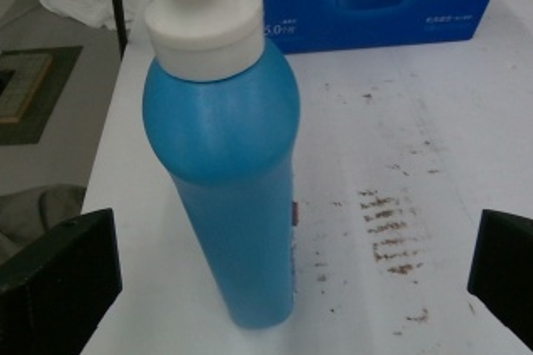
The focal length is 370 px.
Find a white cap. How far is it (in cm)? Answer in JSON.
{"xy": [206, 32], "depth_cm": 8.9}
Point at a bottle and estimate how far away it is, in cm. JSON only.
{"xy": [222, 94], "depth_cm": 10.1}
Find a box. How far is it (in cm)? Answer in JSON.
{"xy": [310, 25], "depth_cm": 37.1}
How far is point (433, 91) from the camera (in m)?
0.350
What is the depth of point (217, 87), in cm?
10.1
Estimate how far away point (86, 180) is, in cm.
120.3
